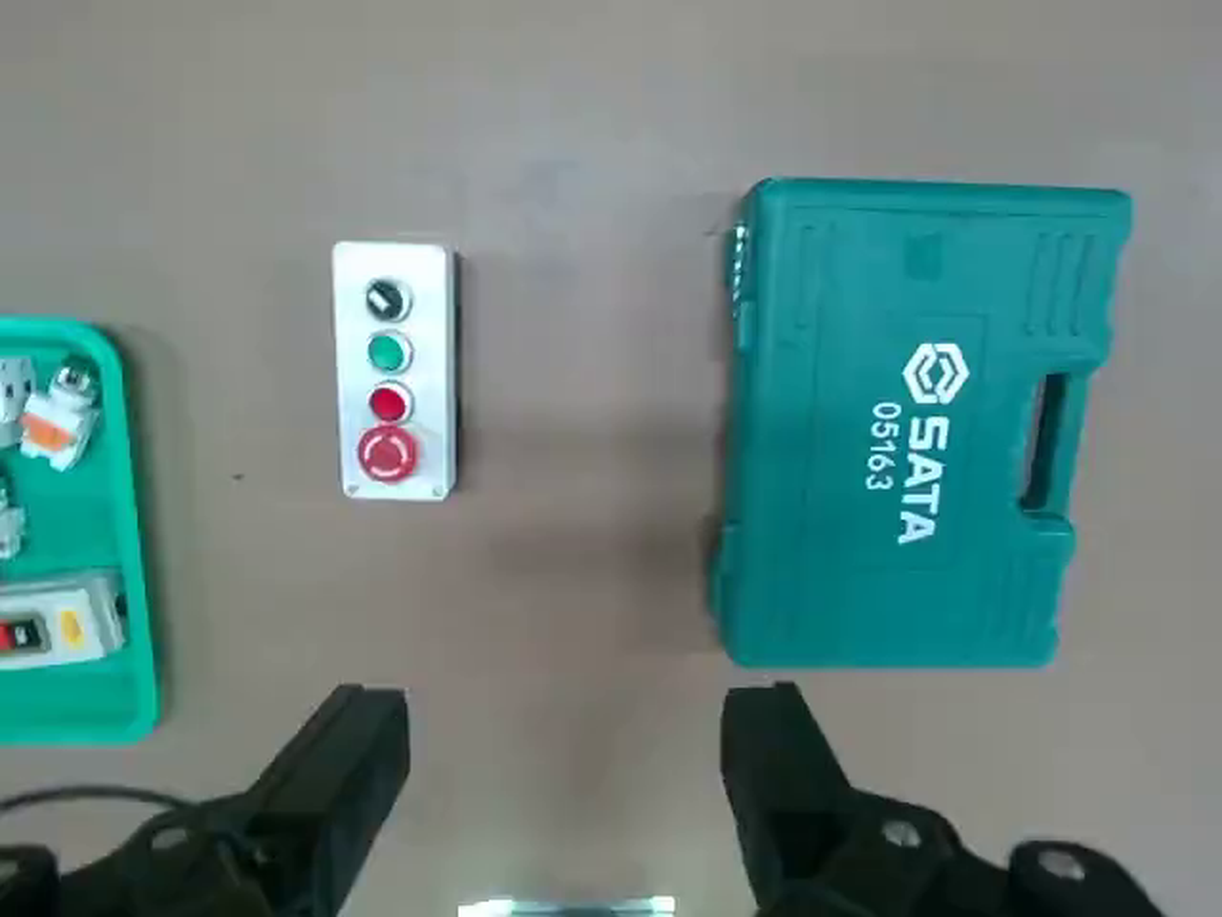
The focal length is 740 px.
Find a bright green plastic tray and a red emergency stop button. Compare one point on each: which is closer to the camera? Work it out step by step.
Bright green plastic tray: pixel (83, 524), depth ≈ 56.6 cm
Red emergency stop button: pixel (388, 447), depth ≈ 47.9 cm
Compare the depths: 47.9 < 56.6
Closer to the camera: red emergency stop button
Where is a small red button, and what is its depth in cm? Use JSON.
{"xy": [388, 402], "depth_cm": 47.9}
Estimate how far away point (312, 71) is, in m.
0.500
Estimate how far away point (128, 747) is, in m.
0.617
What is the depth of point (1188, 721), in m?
0.650
